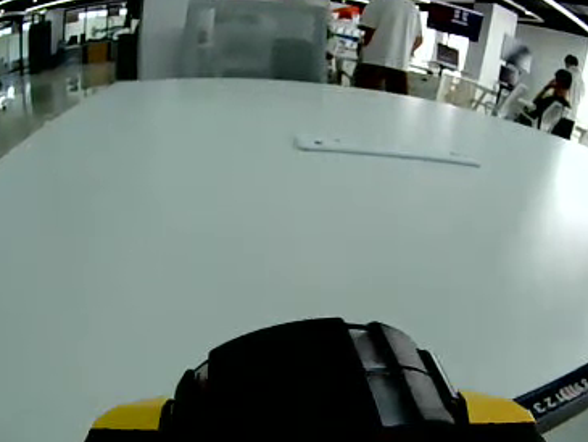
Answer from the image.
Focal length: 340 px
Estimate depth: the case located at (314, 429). 5.7 cm
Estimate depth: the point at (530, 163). 56.3 cm
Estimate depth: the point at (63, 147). 37.9 cm
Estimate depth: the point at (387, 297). 20.8 cm
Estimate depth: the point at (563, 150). 79.7 cm
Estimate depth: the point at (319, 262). 23.4 cm
